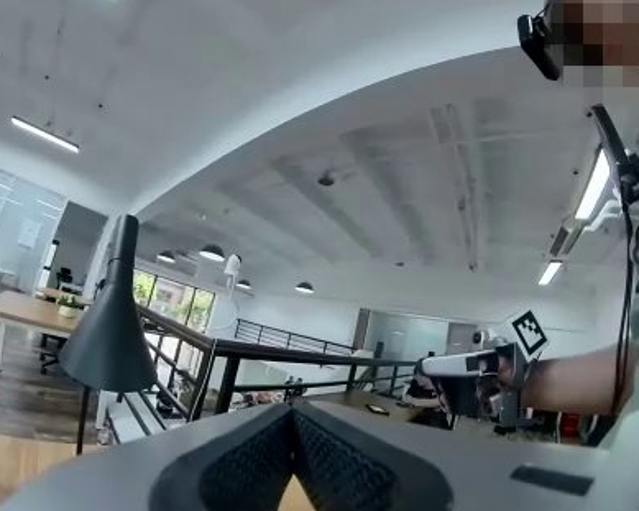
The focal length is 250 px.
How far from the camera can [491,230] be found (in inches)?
162.66

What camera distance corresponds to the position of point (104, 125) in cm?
327.6

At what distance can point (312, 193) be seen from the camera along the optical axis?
4656 millimetres

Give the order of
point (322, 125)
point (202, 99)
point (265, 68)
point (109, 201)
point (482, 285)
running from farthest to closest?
point (482, 285)
point (109, 201)
point (202, 99)
point (265, 68)
point (322, 125)

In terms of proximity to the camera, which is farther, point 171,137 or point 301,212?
point 301,212

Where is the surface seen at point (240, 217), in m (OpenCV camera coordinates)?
(-1.933, -0.962, 5.923)

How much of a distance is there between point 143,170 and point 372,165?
4463 mm

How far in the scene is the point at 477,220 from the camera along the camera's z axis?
13.024ft

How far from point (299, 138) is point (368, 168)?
247.0 centimetres

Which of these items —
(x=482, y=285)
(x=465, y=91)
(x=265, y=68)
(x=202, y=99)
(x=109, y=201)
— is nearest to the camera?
(x=465, y=91)

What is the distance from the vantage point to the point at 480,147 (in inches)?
102.84

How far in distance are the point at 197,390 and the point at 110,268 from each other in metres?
0.93

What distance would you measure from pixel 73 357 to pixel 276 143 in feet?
4.70

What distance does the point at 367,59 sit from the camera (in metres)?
1.08

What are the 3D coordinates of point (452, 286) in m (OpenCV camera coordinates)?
(3.406, 0.745, 6.024)

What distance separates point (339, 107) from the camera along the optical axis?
1.09 m

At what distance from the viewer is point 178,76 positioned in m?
2.47

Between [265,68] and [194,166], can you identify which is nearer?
[194,166]

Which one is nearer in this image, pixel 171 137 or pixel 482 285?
pixel 171 137

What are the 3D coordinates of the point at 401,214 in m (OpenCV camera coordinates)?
(1.527, -0.770, 4.570)

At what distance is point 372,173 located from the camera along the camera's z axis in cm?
366.8

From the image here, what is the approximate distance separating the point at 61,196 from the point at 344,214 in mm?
5682

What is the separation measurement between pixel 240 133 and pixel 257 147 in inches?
10.89
